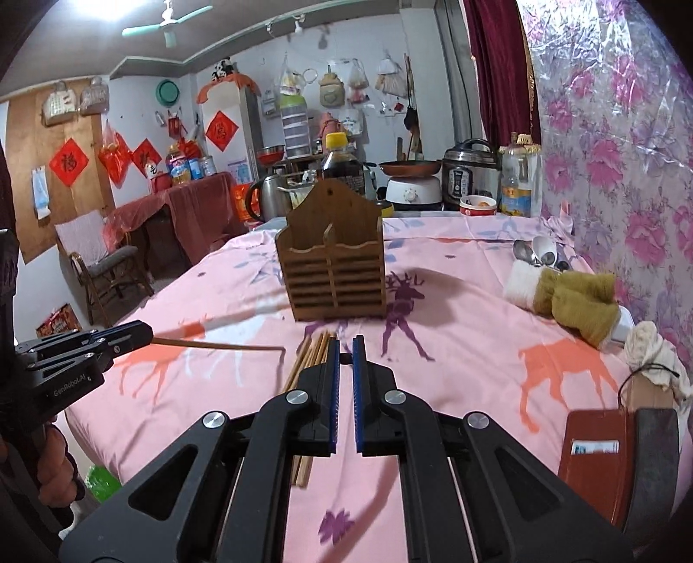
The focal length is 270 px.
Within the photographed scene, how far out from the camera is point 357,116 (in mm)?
2160

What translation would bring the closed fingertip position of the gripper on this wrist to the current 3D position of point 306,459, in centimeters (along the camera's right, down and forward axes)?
(-3.7, 12.7, 6.6)

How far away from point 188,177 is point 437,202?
1.77 metres

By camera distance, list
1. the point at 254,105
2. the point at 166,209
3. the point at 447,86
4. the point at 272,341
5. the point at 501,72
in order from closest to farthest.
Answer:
the point at 272,341, the point at 501,72, the point at 166,209, the point at 447,86, the point at 254,105

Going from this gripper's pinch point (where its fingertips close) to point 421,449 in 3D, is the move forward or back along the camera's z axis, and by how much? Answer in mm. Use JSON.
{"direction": "back", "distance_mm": 73}

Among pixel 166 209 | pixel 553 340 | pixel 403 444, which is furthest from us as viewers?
pixel 166 209

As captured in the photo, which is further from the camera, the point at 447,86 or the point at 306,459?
the point at 447,86

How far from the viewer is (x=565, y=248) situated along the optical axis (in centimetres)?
48.3

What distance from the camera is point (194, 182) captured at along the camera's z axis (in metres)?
1.68

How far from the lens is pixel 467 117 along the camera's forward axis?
1.83m

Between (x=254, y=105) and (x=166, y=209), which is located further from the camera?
(x=254, y=105)

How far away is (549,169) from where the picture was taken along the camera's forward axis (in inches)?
21.22

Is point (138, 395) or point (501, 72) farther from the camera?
point (501, 72)

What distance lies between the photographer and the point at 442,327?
1.104ft

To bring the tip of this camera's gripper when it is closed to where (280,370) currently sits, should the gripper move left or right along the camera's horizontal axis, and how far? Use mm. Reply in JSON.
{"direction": "left", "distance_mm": 84}

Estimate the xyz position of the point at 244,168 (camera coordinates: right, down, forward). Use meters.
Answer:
(-1.007, -1.073, 2.335)

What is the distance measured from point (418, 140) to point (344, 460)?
2.49m

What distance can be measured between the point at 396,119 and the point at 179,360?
2542mm

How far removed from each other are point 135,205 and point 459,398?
2.20 meters

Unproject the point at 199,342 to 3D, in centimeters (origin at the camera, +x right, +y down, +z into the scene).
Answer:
(-23.6, 10.5, 37.1)

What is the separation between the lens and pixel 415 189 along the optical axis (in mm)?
923

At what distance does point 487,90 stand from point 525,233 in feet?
2.42

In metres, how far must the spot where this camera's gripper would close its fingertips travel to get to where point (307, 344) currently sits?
0.23

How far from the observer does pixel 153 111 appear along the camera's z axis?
1906 mm

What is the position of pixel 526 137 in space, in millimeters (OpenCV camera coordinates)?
(509, -394, 550)

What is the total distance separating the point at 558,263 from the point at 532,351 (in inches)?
11.77

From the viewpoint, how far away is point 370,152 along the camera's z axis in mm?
2379
